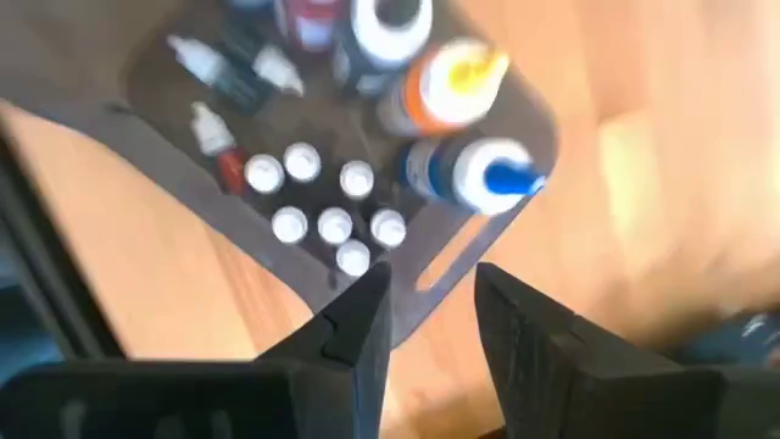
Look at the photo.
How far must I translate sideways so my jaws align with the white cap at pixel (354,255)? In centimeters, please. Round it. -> 3 cm to the left
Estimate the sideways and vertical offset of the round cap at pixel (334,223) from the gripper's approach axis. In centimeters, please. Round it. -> 4 cm to the left; 2 cm down
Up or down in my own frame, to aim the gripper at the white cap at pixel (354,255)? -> down
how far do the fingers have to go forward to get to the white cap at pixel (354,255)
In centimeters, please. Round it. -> 11 cm
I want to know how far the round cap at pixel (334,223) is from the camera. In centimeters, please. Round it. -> 22 cm
